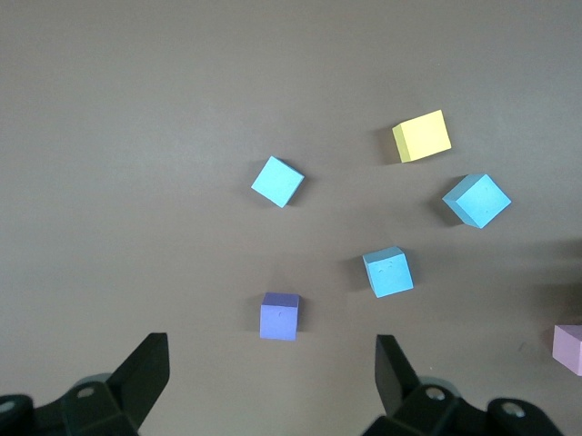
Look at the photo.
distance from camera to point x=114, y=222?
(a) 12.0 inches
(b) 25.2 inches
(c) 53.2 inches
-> b
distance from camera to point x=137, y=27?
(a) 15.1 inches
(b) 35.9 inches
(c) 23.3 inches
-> c
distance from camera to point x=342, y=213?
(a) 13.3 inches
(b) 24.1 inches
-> b
